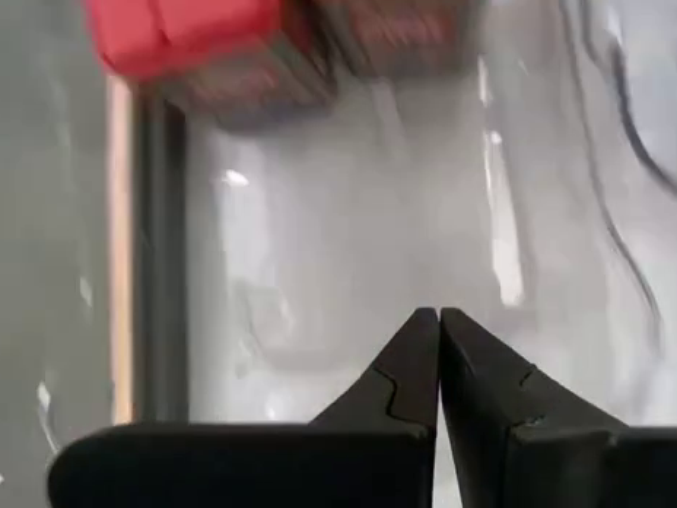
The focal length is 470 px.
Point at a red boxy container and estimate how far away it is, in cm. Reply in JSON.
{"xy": [215, 41], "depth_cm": 15.3}
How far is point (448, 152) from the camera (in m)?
0.23
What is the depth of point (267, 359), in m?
0.23
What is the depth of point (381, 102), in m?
0.23
